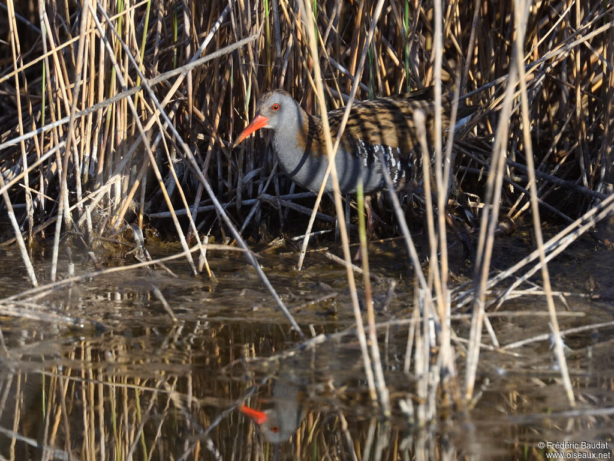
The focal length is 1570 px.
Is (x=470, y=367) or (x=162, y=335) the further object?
(x=162, y=335)

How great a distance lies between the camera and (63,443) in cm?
491

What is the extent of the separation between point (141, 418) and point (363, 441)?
2.66 feet

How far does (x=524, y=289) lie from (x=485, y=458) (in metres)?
2.80

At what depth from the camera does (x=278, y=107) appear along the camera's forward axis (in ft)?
26.8

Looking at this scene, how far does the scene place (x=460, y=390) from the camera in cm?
520

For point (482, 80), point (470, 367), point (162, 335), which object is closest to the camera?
point (470, 367)

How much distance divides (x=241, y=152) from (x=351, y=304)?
2236 millimetres

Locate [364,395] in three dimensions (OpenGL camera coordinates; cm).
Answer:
(19, -55, -529)

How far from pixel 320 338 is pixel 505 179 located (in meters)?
4.08

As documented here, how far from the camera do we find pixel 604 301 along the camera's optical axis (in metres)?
6.86

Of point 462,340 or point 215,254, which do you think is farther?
point 215,254

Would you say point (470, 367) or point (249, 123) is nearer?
point (470, 367)

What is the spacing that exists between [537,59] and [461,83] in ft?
1.50

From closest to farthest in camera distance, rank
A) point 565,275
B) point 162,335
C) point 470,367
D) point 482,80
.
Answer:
point 470,367 < point 162,335 < point 565,275 < point 482,80

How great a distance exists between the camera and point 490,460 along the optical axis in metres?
4.48

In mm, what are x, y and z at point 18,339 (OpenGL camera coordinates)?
(-1163, -439, -6336)

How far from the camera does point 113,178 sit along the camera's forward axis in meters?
8.66

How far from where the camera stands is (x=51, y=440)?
495 centimetres

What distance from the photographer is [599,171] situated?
9133 millimetres

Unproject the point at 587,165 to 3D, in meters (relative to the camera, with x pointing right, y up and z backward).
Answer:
(1.66, 0.38, -9.27)

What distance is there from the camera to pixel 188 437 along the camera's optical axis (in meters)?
4.91

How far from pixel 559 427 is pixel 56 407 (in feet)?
5.61
